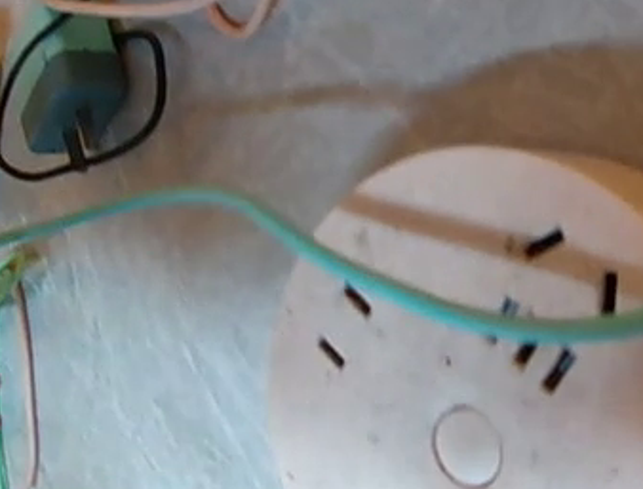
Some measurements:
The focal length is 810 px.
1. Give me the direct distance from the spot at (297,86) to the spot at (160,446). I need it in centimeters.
13 centimeters
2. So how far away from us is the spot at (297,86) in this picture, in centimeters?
20 centimeters
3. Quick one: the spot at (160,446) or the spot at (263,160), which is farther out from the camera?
the spot at (160,446)
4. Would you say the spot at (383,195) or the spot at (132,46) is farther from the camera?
the spot at (132,46)
